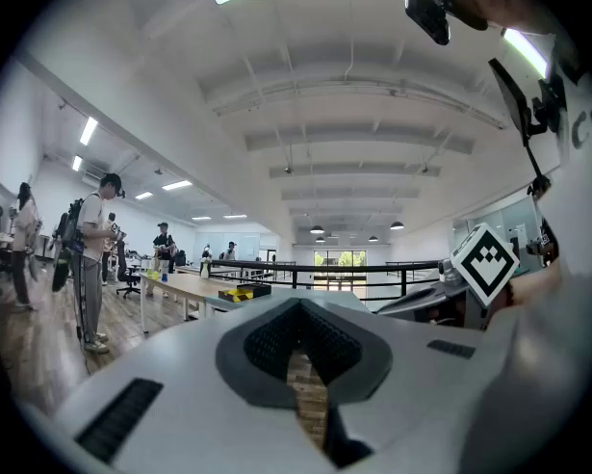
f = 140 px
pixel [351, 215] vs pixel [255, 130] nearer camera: pixel [255, 130]
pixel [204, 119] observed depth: 1.64m
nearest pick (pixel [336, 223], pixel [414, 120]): pixel [414, 120]
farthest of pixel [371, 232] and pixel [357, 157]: pixel [371, 232]
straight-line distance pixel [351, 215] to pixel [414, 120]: 4.60m
